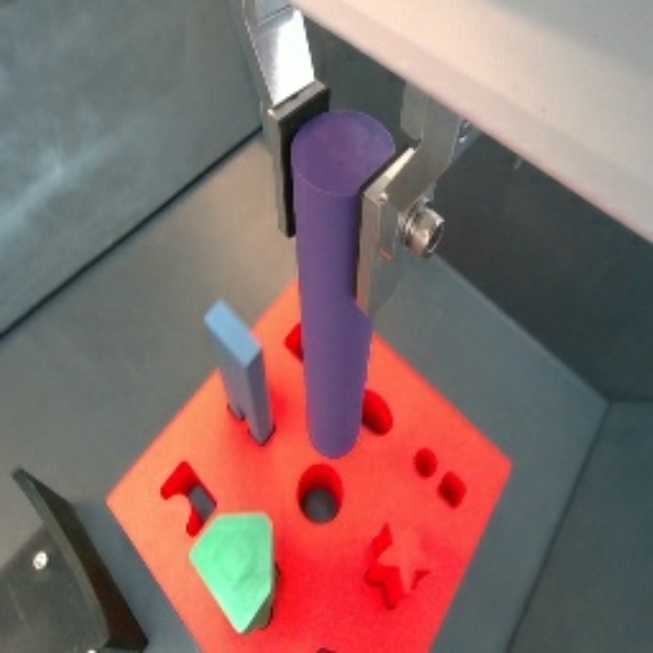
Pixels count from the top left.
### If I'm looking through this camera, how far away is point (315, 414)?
approximately 221 mm

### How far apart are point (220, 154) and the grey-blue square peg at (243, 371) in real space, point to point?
approximately 355 mm

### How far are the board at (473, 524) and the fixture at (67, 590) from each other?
approximately 324 mm

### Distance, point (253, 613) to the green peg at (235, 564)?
approximately 19 mm

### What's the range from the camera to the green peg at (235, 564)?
approximately 196 mm

